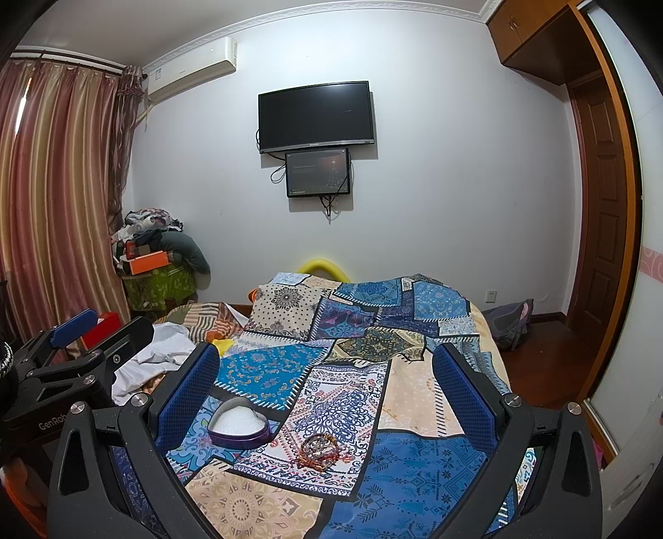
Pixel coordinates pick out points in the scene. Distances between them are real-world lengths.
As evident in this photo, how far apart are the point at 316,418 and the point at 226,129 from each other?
6.118 feet

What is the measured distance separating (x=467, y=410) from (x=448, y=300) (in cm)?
83.8

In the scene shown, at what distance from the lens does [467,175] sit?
137.3 centimetres

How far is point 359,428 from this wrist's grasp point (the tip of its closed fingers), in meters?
0.271

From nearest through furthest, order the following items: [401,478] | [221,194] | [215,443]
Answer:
[401,478], [215,443], [221,194]

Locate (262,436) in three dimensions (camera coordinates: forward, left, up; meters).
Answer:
(0.326, 0.091, -0.247)

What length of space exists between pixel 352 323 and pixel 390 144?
117.6 centimetres

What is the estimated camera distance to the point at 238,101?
4.791ft

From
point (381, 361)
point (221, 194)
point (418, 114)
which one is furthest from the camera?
point (221, 194)

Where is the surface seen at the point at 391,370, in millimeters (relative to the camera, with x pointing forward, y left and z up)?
(442, -127, -179)

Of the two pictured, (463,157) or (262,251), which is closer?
(463,157)

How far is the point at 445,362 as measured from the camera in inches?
3.83

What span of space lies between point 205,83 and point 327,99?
1.052m

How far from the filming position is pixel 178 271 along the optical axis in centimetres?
163.9

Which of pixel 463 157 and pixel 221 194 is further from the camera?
pixel 221 194

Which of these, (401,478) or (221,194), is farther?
(221,194)

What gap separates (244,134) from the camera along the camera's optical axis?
5.016 feet

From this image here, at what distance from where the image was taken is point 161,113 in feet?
5.099

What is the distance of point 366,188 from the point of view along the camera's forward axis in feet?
4.980

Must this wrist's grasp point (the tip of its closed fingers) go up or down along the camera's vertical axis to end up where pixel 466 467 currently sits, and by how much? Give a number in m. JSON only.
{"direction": "down", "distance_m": 0.199}

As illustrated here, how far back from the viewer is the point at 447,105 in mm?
1256

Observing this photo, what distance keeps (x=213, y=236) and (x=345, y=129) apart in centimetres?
119.4

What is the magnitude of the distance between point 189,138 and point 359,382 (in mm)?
2033

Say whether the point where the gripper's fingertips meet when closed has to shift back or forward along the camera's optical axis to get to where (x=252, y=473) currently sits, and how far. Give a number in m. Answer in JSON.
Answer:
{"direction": "forward", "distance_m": 0.104}

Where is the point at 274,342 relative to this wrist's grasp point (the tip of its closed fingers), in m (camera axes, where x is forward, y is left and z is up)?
(0.617, 0.147, -0.168)

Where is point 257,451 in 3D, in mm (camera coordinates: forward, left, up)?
(284, 91, -244)

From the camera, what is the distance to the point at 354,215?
1584 mm
